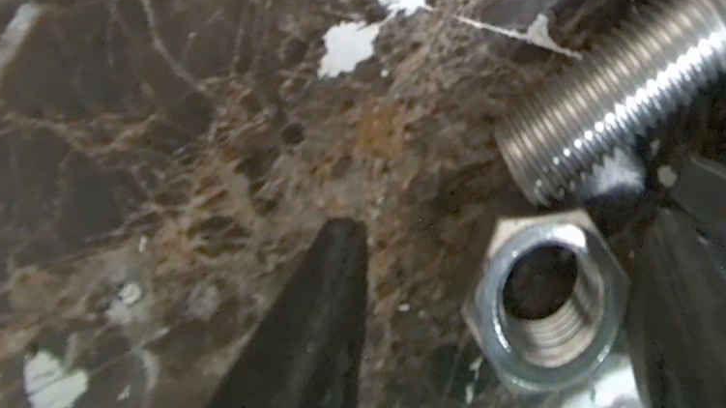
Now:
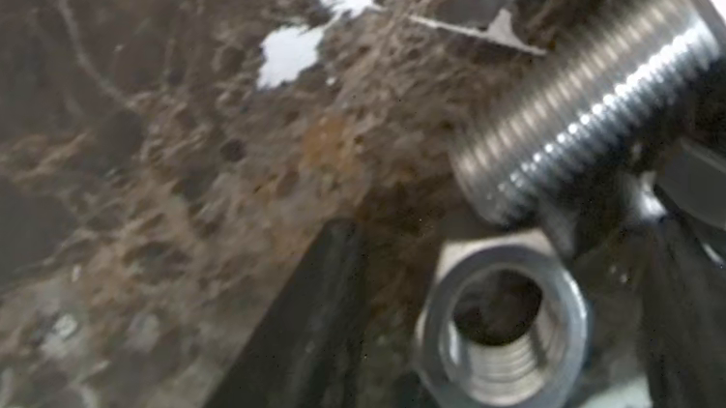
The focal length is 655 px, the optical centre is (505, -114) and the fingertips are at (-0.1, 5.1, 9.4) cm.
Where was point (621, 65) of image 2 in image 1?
[653, 64]
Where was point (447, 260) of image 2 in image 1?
[500, 234]
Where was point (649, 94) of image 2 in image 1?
[677, 91]
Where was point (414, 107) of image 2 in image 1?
[458, 100]
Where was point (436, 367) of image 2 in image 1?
[487, 332]
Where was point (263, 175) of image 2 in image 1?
[319, 157]
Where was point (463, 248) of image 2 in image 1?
[515, 224]
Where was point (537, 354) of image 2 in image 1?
[581, 318]
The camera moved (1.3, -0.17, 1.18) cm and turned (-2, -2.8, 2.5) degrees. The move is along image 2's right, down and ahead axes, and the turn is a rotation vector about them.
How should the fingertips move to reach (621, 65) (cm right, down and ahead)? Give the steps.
Same point in image 1: (653, 64)
Lens distortion: small
Corrected for the turn = (653, 64) rotated by (2, 2.8, -2.5) degrees = (693, 34)
Disparity in x = 693 - 621 = 72 px
Pixels from centre = 693 - 505 = 188 px
Depth = (focal length · move right - pixels from centre · move ahead) / disparity = (655 · 1.3 - 188 · 1.18) / 72 = (851.5 - 221.84) / 72 = 629.66 / 72 = 8.7 cm
Right of the camera ≈ 1.5 cm
Down from the camera ≈ 2.2 cm
Offset = (right, down, depth) - fingertips = (1.5, 2.2, 8.7) - (-0.1, 5.1, 9.4) = (1.6, -2.9, -0.7) cm
Between the fingers? no
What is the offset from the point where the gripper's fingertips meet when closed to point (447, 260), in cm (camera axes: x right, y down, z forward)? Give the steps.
Same point in image 1: (500, 234)
Lens distortion: small
Corrected for the turn = (500, 234) rotated by (2, 2.8, -2.5) degrees = (546, 205)
Disparity in x = 546 - 447 = 99 px
Pixels from centre = 546 - 505 = 41 px
Depth = (focal length · move right - pixels from centre · move ahead) / disparity = (655 · 1.3 - 41 · 1.18) / 99 = (851.5 - 48.38) / 99 = 803.12 / 99 = 8.1 cm
Right of the camera ≈ -0.7 cm
Down from the camera ≈ 4.3 cm
Offset = (right, down, depth) - fingertips = (-0.7, 4.3, 8.1) - (-0.1, 5.1, 9.4) = (-0.6, -0.8, -1.3) cm
Between the fingers? maybe
